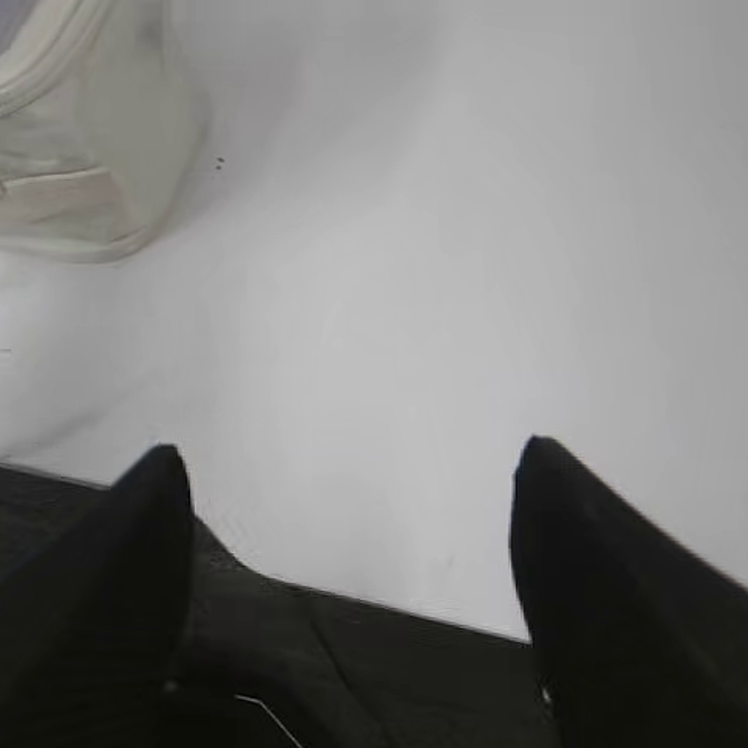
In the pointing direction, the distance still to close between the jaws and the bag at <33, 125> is 24.0 centimeters.
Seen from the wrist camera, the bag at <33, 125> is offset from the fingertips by 13.2 centimeters to the left.
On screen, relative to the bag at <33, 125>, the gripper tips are lower.
